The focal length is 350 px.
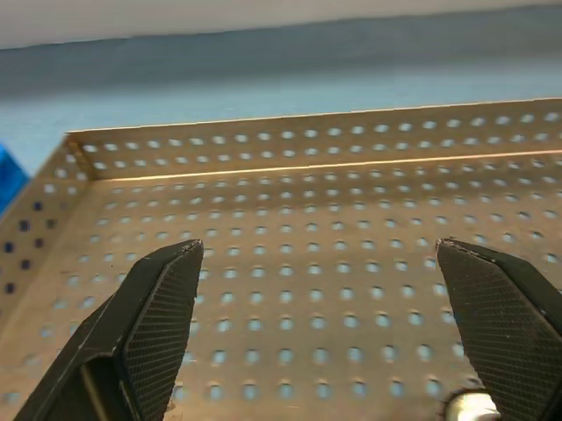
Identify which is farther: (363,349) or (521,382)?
(363,349)

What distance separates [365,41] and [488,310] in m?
0.375

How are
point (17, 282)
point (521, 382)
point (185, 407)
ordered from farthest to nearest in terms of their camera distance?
point (17, 282) → point (185, 407) → point (521, 382)

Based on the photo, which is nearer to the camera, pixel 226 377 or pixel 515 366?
pixel 515 366

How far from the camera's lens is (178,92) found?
13.79 inches

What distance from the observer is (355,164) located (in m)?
0.241

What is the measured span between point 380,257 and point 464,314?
0.348 ft

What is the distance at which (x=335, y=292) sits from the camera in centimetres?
18.1

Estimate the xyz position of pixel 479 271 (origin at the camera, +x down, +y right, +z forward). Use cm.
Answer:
(1.5, 4.9, 8.2)

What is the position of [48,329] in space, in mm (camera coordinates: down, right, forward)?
(63, -118, 180)

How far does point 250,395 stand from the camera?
151mm

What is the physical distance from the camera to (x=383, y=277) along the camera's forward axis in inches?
7.25

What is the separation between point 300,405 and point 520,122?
215 millimetres

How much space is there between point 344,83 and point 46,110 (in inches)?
11.84

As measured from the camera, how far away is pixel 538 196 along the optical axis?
0.694 feet

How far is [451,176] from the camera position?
23.0 centimetres

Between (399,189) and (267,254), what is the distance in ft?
0.320

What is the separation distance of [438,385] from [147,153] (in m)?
0.213

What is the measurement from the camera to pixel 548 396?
0.203 ft

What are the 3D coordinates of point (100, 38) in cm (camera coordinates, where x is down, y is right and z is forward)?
(-21.4, -21.7, 43.1)

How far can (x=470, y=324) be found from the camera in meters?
0.085

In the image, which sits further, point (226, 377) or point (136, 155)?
point (136, 155)

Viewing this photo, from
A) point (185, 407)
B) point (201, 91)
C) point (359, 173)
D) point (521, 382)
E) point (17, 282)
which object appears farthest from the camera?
point (201, 91)
